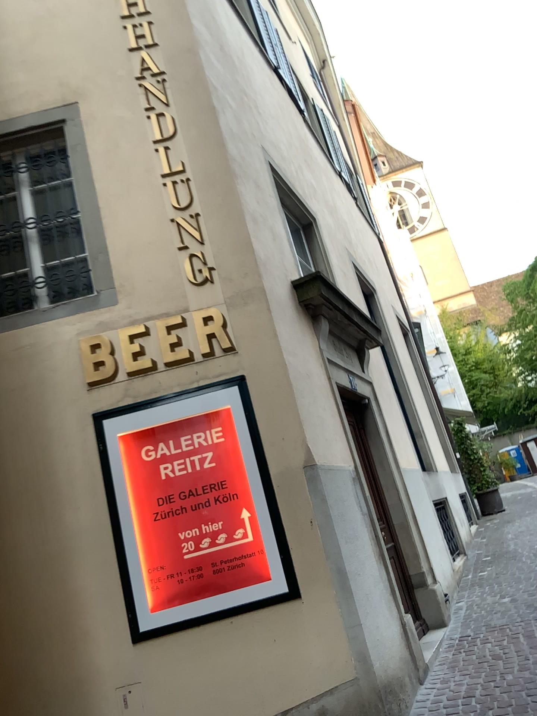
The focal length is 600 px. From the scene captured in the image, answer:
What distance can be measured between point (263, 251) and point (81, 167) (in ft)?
5.00

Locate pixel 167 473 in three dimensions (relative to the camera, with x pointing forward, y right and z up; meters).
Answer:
(3.99, -0.68, -0.78)

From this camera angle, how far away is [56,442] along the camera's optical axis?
398 cm

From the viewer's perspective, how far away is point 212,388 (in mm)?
4059

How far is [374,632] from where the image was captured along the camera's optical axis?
3.93m

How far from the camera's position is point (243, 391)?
13.2 feet

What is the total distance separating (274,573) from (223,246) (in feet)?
7.44

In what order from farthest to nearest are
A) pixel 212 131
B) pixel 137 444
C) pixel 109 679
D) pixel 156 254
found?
pixel 212 131 → pixel 156 254 → pixel 137 444 → pixel 109 679

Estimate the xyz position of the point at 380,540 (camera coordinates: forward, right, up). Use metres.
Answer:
(4.78, 0.88, -1.46)

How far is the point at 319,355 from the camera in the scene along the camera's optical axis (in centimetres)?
492

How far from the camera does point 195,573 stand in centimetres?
380

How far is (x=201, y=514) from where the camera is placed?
12.8 feet

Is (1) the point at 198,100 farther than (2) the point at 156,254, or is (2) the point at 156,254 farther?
(1) the point at 198,100

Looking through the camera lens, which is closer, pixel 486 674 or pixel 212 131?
pixel 486 674

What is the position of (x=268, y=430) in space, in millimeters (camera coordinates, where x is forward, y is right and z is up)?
(3947, -7, -491)

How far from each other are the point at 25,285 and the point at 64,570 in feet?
6.74

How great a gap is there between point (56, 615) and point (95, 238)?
258 cm

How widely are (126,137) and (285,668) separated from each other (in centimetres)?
392

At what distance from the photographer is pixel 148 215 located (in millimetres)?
4453

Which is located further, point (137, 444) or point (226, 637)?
point (137, 444)

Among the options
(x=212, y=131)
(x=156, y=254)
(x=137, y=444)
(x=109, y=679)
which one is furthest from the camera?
(x=212, y=131)

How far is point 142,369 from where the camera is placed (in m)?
4.11

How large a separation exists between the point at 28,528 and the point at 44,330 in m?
1.34
